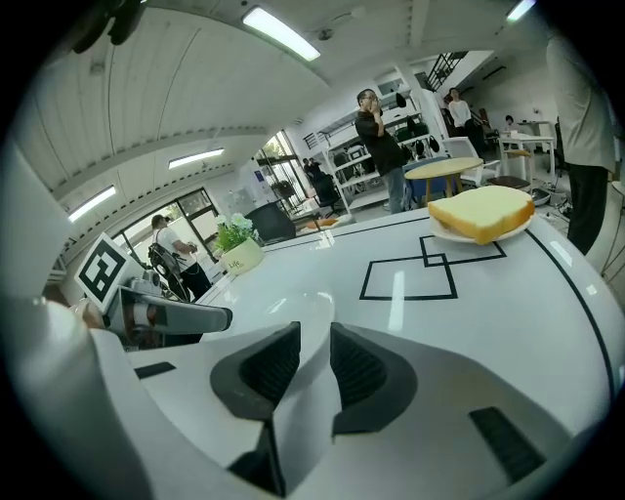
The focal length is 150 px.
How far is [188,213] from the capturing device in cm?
326.1

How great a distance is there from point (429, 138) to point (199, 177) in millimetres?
5365

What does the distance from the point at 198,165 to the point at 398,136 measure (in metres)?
4.501

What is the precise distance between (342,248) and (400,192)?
1588 millimetres

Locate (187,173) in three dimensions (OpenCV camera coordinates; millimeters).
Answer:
(-3338, -2051, 2827)

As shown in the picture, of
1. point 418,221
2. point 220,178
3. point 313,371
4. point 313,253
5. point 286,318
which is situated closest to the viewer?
point 313,371

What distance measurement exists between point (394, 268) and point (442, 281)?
60mm

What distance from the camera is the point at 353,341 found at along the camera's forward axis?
7.4cm

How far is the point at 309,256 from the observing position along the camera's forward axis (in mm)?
309

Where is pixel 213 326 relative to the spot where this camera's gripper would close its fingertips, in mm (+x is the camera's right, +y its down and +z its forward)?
(-98, 24, 18)

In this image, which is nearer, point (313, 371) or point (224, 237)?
point (313, 371)

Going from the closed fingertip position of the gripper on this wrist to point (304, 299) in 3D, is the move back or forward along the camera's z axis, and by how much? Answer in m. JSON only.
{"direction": "forward", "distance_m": 0.090}

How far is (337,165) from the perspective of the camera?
2709 mm

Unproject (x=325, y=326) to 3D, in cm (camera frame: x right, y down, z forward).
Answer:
(1.1, 7.8, 14.3)

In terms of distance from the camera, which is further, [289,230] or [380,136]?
[289,230]

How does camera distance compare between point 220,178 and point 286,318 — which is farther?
point 220,178

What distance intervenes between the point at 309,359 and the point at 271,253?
37.3 centimetres

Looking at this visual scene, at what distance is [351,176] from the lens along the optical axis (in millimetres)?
3322

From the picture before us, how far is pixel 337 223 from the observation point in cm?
206.6

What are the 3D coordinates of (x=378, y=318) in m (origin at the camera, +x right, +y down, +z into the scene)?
(0.059, 0.062, 0.123)

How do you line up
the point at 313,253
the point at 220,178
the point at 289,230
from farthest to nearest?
the point at 220,178 → the point at 289,230 → the point at 313,253

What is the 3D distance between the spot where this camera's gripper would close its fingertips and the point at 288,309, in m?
0.095

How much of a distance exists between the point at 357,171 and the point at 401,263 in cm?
419.5

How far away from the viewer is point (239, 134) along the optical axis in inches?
97.09

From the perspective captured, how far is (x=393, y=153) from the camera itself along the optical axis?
3.996ft

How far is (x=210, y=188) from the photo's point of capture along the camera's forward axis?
11.682ft

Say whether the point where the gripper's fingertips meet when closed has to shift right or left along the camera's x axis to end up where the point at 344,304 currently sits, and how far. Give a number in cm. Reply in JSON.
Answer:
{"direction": "right", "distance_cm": 4.0}
